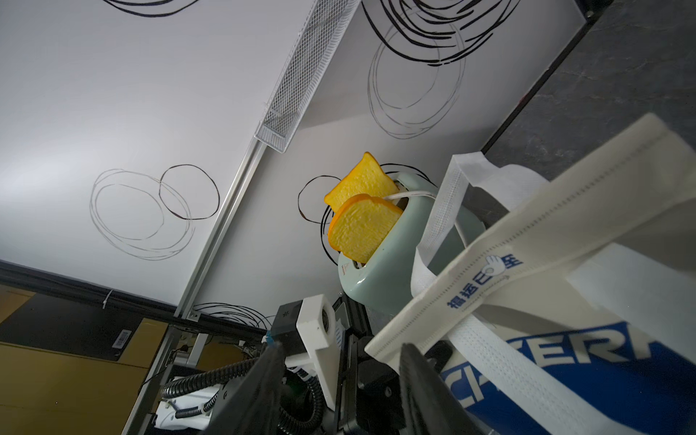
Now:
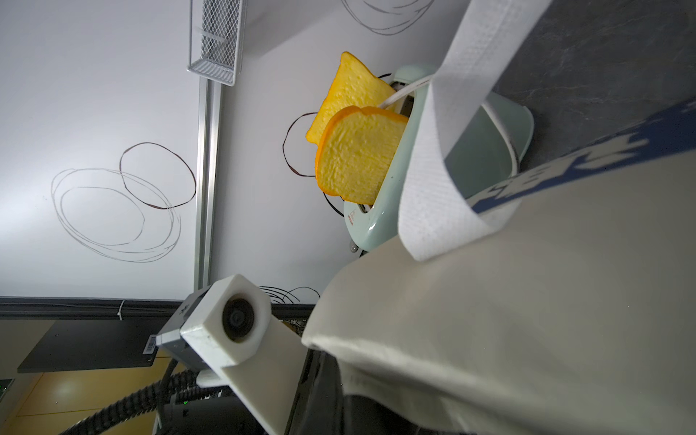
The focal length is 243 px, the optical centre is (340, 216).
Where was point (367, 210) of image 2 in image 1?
[358, 267]
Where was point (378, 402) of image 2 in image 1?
moved
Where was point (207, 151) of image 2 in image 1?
[239, 184]
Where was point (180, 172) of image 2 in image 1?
[210, 194]
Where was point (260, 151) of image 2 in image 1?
[280, 193]
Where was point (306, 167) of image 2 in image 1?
[313, 215]
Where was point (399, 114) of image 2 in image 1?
[396, 205]
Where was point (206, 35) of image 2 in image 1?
[269, 109]
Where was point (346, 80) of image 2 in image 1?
[364, 170]
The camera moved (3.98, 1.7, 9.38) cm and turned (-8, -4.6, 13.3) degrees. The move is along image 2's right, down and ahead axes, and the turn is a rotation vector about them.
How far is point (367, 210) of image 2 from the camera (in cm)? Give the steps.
Same point in image 1: (358, 267)
Lens distortion: small
Corrected for the turn = (358, 267) rotated by (8, 4.6, -13.3) degrees = (384, 225)
Parallax in x = 384 - 367 = 17 px
Pixels from centre = 384 - 340 = 44 px
Depth = (focal length × move right - pixels from centre × move ahead) / parallax = (243 × 3.98 - 44 × 9.38) / 17 = (967.14 - 412.72) / 17 = 554.42 / 17 = 32.6 cm
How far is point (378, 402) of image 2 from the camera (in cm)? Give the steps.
Same point in image 1: it moved, so can't triangulate
Estimated depth ≈ 6.6 cm
